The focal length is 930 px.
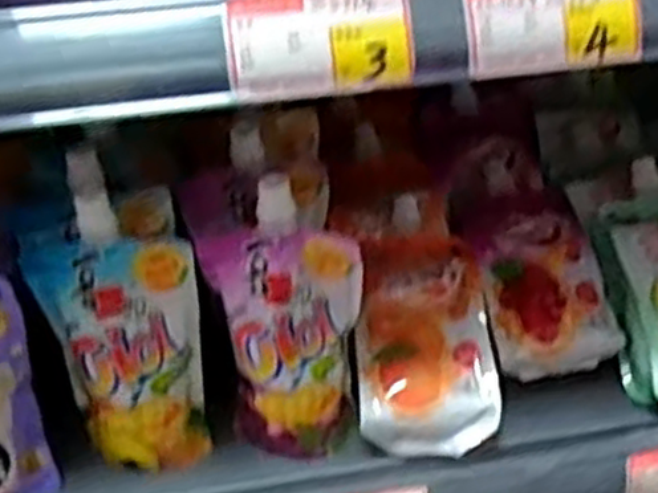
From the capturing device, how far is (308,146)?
59.3 cm

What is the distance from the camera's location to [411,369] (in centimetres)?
52.3

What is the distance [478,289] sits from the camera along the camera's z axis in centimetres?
54.6

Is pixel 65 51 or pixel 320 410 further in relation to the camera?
pixel 320 410

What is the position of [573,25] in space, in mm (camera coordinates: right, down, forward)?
(98, -88, 369)

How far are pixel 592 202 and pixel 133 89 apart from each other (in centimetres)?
35.2

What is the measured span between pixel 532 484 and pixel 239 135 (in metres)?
0.259

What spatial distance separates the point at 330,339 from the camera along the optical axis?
0.497 m

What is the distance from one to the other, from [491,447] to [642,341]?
11.2cm

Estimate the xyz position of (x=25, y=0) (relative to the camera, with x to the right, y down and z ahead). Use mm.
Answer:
(-113, -92, 353)

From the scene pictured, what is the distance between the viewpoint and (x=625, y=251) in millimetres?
562

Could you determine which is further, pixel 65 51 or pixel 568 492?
pixel 568 492

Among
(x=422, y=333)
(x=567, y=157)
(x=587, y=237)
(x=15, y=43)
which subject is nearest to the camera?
(x=15, y=43)

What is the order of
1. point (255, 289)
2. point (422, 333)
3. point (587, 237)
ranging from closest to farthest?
point (255, 289)
point (422, 333)
point (587, 237)

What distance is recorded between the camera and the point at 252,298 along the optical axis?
48.4cm

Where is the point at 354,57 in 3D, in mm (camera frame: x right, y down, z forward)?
(10, -73, 360)

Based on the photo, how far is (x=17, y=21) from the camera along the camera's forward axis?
0.357 m

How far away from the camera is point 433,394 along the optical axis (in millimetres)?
514

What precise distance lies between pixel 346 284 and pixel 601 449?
0.187m

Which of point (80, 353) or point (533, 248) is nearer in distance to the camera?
point (80, 353)

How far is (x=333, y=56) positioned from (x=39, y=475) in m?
0.298

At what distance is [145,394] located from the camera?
1.644 ft

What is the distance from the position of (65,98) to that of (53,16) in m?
0.033
